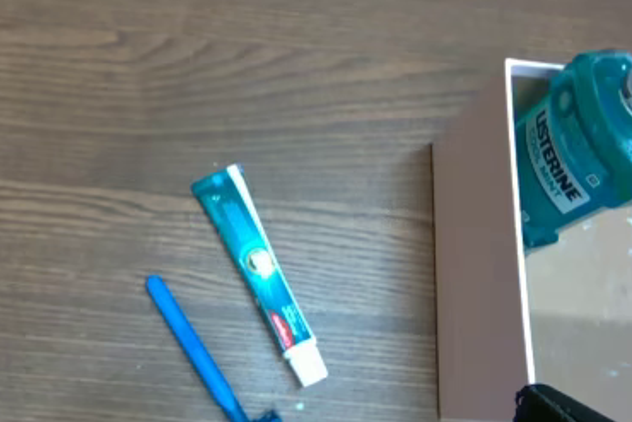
> From the camera's view, which side of the gripper, right or left, is the same side the bottle at pixel column 598, row 144 is on?
right
> On a centred gripper, which side is a bumper pad against the bottle at pixel column 598, row 144 least needed, left or right?
left
